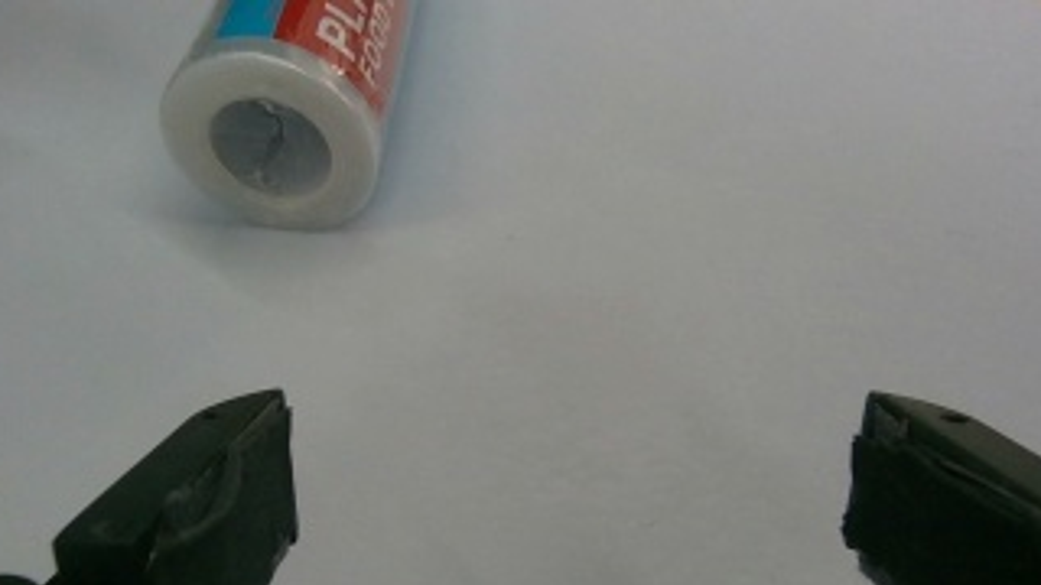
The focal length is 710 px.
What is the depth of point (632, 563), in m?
0.171
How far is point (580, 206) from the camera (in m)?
0.237
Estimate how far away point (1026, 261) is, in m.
0.242
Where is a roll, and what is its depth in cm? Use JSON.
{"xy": [278, 99], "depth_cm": 19.2}
